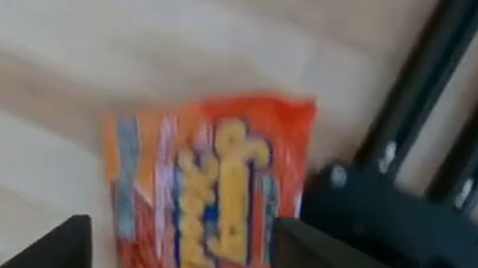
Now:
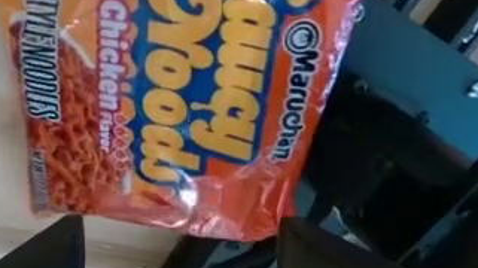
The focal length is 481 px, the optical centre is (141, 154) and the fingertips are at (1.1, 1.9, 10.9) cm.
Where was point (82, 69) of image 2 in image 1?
[146, 205]
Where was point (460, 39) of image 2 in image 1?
[452, 202]
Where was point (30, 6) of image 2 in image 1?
[122, 171]
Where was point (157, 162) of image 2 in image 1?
[189, 265]
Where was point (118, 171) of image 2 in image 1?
out of view
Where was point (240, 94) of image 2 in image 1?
[234, 218]
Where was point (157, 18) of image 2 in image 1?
[184, 174]
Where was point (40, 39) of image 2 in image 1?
[125, 188]
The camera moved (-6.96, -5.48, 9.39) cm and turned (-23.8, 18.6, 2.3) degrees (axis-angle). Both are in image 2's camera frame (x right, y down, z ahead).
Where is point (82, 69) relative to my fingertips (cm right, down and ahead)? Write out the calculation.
Match in image 1: (146, 205)
Lens distortion: small
With the camera's turn undone = (146, 205) rotated by (23.8, -18.6, -2.3) degrees = (-23, -1)
Parallax in x = -23 - 82 = -105 px
Pixels from centre = -23 - 141 = -164 px
Depth = (focal length · move right - pixels from centre · move ahead) / parallax = (481 · (-6.96) - (-164) · 9.39) / (-105) = (-3347.76 - (-1539.96)) / (-105) = -1807.8 / (-105) = 17.2 cm
Right of the camera = (x - centre x) · depth / focal length = (82 - 141) · 17.2 / 481 = -2.1 cm
Down from the camera = (y - centre y) · depth / focal length = (69 - 154) · 17.2 / 481 = -3.0 cm
From the fingertips = (right, down, depth) - fingertips = (-2.1, -3.0, 17.2) - (1.1, 1.9, 10.9) = (-3.2, -4.9, 6.3) cm
Would the fingertips close on that exact spot? no
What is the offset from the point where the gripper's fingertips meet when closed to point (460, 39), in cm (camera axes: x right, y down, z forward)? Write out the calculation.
Match in image 1: (452, 202)
Lens distortion: small
With the camera's turn undone = (452, 202) rotated by (23.8, -18.6, -2.3) degrees = (269, -6)
Parallax in x = 269 - 460 = -191 px
Pixels from centre = 269 - 141 = 128 px
Depth = (focal length · move right - pixels from centre · move ahead) / parallax = (481 · (-6.96) - 128 · 9.39) / (-191) = (-3347.76 - 1201.92) / (-191) = -4549.68 / (-191) = 23.8 cm
Right of the camera ≈ 16.0 cm
Down from the camera ≈ -5.8 cm
From the fingertips = (right, down, depth) - fingertips = (16.0, -5.8, 23.8) - (1.1, 1.9, 10.9) = (14.9, -7.7, 12.9) cm
Would the fingertips close on that exact spot? no
